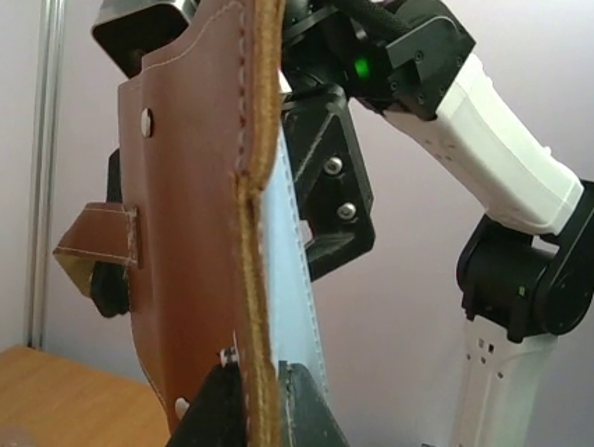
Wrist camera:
Give me the range from the camera to the surface at (34, 123). Give it in cm. A rough figure will do.

92 centimetres

The surface at (38, 390) nearer to the lens than the surface at (590, 262)?

No

Which object, the surface at (441, 66) or the surface at (338, 311), has more distance to the camera?

The surface at (338, 311)

The surface at (45, 7) is it farther from camera than the surface at (405, 52)?

Yes

